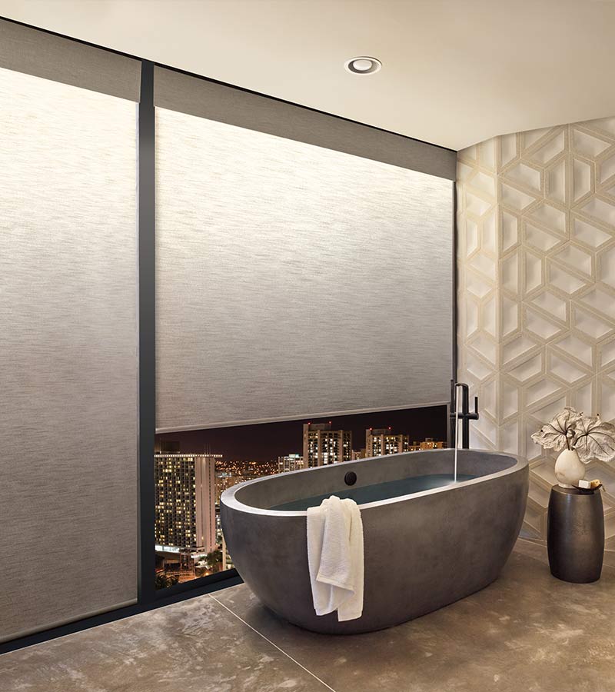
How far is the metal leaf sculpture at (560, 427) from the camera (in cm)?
328.1
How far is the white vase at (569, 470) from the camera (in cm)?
316.8
